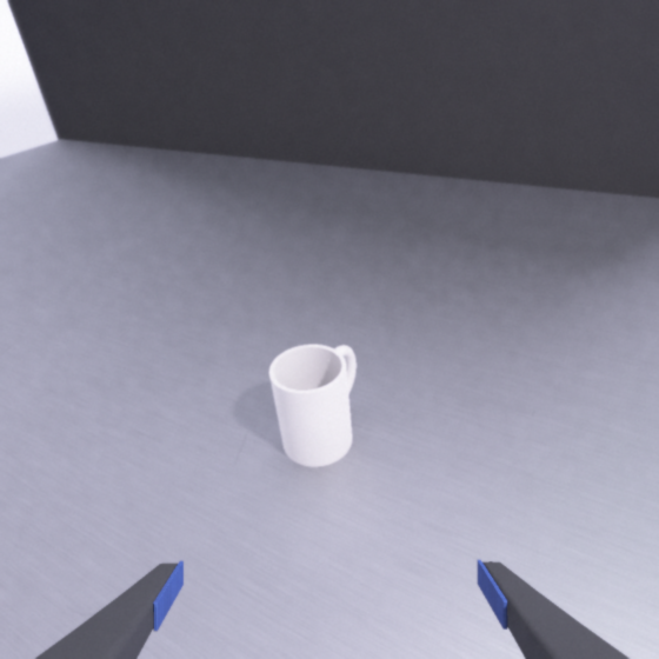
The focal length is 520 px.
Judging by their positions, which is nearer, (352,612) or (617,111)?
(352,612)

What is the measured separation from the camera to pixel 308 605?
1.203 ft

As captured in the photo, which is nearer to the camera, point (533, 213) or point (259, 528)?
point (259, 528)

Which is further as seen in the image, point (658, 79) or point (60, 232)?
point (60, 232)

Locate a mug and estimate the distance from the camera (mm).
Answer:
(318,410), 432 mm

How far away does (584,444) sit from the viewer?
465 millimetres

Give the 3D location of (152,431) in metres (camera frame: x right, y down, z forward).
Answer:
(-0.180, 0.103, 0.526)

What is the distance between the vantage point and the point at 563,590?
1.183 feet

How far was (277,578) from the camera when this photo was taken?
1.264 feet

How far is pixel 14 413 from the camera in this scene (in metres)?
0.566

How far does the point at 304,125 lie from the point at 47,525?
98.9 cm

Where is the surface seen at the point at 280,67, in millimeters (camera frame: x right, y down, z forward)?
(-107, -573, 1135)

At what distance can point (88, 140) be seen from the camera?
5.254 feet

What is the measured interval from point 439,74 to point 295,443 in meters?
0.810

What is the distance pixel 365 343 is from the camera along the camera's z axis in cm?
61.9

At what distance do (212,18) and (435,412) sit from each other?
1.074 meters

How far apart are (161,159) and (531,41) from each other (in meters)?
0.929

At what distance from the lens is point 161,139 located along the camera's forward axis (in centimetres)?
143.7
